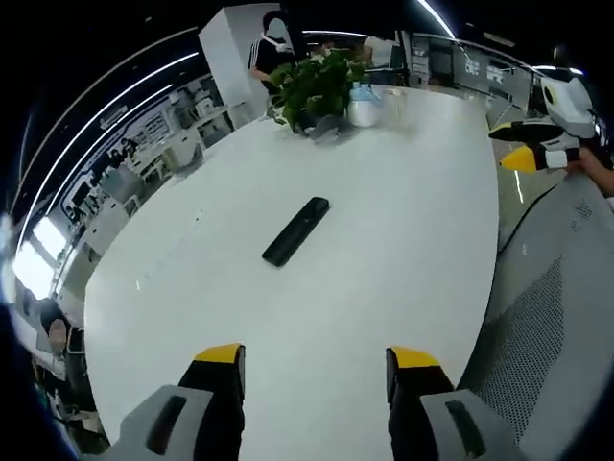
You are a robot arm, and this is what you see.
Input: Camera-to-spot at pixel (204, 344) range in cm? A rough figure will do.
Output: ~25 centimetres
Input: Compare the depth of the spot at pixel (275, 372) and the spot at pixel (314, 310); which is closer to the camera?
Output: The spot at pixel (275, 372)
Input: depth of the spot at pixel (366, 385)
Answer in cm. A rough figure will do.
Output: ~18 centimetres
